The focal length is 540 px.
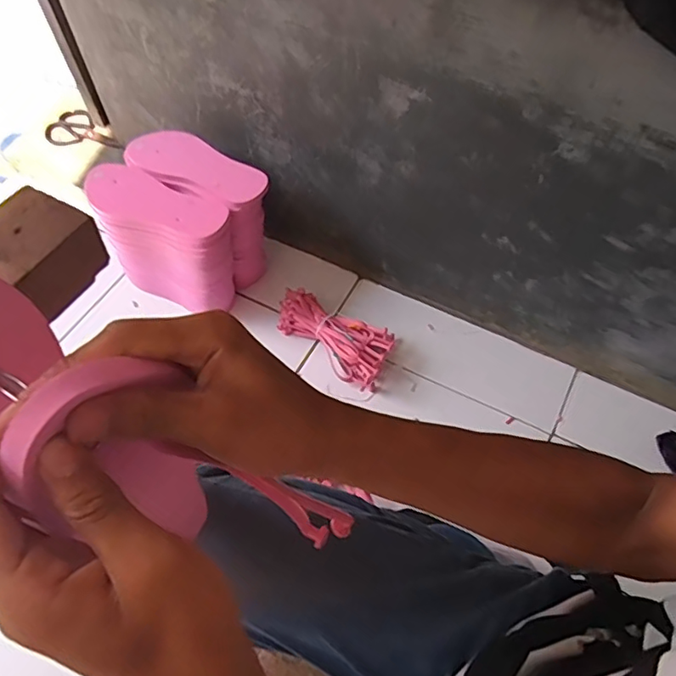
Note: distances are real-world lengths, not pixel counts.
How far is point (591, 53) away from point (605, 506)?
0.43 m

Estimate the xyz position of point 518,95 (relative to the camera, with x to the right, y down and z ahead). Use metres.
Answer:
(0.196, -0.264, 0.593)

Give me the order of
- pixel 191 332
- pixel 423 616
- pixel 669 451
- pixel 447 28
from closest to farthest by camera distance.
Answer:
pixel 191 332 < pixel 423 616 < pixel 447 28 < pixel 669 451

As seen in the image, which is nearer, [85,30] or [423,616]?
[423,616]

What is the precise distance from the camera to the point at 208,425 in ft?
0.78

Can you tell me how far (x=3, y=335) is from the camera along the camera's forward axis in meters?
0.28

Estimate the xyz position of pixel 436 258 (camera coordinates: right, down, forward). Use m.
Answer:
(0.154, -0.124, 0.849)

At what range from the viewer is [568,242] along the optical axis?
0.70m

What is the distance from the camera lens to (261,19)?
694 millimetres

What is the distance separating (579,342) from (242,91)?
24.59 inches

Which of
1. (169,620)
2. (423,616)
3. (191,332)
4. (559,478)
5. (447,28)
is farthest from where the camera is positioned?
(447,28)

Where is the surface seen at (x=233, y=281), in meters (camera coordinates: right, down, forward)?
(-0.177, -0.096, 0.928)

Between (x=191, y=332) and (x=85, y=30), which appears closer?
(x=191, y=332)

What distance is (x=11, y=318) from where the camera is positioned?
0.28 m

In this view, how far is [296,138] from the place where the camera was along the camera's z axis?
81.9cm

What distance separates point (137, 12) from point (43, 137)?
443mm

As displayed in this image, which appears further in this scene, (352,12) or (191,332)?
(352,12)

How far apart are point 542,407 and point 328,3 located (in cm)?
62.0

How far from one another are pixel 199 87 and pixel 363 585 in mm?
751

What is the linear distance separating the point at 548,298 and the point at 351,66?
418mm

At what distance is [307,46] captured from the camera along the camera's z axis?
690 mm

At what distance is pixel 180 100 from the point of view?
2.885ft

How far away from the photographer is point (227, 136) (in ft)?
2.93
